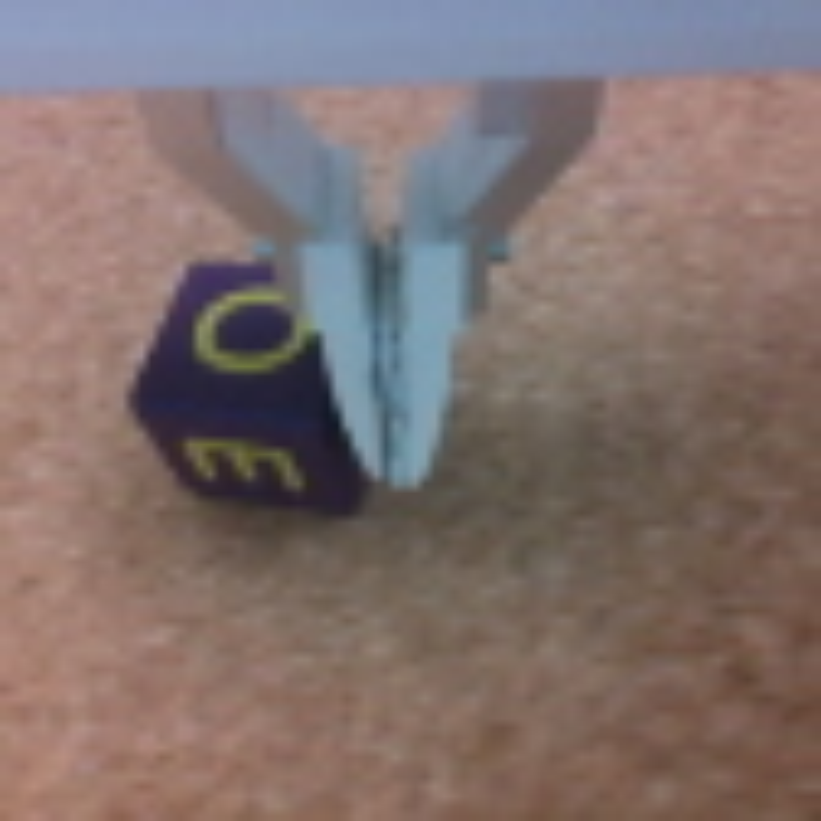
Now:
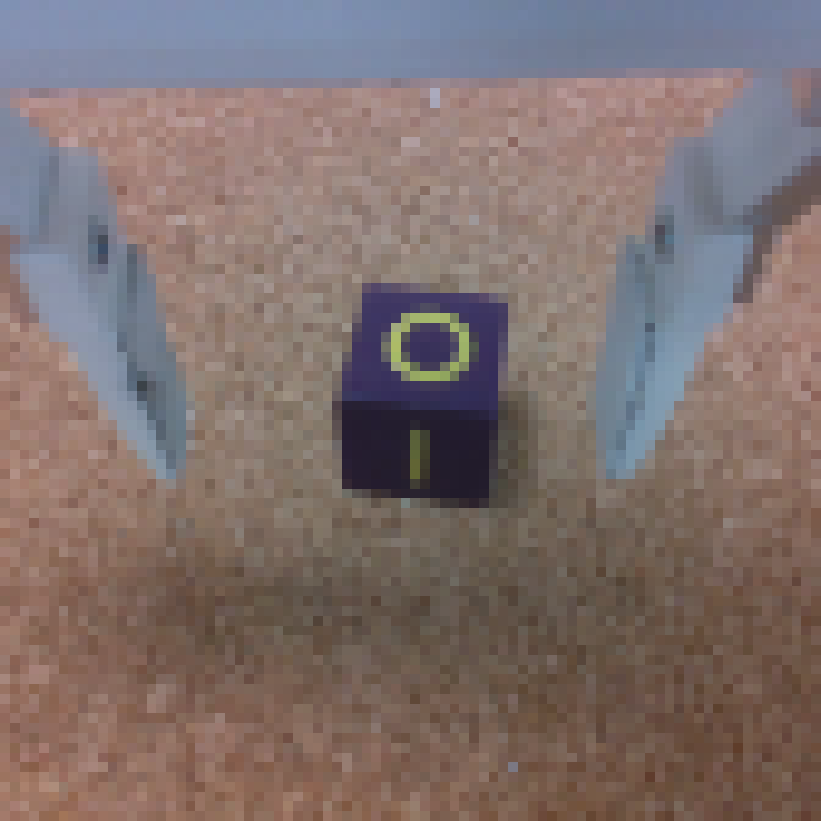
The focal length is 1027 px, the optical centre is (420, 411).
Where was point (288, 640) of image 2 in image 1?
out of view
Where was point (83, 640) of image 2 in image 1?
out of view
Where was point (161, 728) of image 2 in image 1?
out of view
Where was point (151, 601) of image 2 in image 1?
out of view
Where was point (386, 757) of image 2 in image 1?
out of view
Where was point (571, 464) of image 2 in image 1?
hidden
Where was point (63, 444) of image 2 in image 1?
out of view
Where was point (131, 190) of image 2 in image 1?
out of view
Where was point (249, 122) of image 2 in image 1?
out of view
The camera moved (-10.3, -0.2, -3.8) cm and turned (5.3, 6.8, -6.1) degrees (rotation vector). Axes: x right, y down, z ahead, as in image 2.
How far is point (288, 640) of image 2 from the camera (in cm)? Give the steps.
In image 1: out of view, so can't triangulate
Depth ≈ 22.1 cm
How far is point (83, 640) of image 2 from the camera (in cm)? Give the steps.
In image 1: out of view, so can't triangulate
Depth ≈ 22.0 cm
